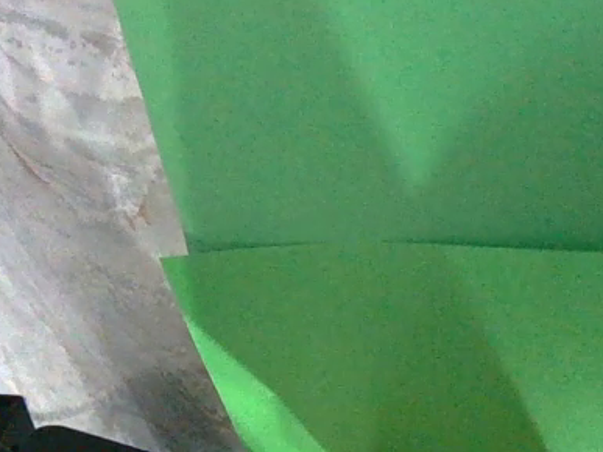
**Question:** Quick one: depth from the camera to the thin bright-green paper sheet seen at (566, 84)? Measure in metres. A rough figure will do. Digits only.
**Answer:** 0.05

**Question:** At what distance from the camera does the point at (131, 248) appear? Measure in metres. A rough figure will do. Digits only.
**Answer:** 0.14

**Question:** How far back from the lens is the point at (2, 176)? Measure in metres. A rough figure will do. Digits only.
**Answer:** 0.19

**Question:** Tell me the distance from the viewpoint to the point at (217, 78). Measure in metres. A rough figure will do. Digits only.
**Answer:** 0.09

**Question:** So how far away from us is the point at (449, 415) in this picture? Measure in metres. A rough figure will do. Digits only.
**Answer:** 0.07

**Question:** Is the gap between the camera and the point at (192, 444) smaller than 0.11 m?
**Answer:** No.

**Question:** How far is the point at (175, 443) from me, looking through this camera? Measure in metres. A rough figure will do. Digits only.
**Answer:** 0.15

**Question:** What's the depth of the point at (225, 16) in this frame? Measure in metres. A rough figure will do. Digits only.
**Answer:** 0.09

